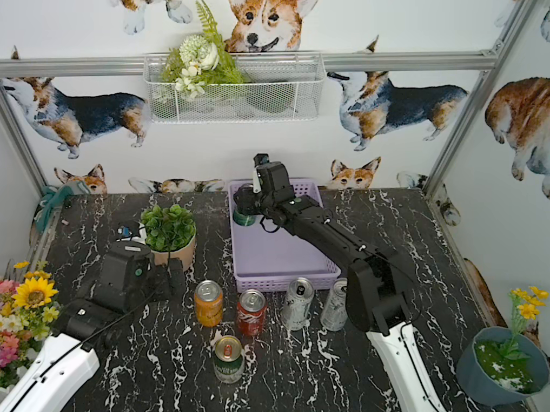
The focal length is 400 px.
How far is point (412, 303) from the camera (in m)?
1.000
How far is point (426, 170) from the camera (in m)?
1.243
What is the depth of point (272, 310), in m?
0.988
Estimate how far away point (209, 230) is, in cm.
115.8
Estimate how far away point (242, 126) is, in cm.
111.2
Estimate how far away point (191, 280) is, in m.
1.041
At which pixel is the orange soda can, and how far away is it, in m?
(209, 296), 0.893 m
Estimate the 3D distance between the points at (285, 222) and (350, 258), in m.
0.184
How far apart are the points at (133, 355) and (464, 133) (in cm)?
102.7
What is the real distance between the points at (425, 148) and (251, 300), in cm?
71.0
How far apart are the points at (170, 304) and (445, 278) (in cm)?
71.0
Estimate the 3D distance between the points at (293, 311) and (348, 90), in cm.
57.9
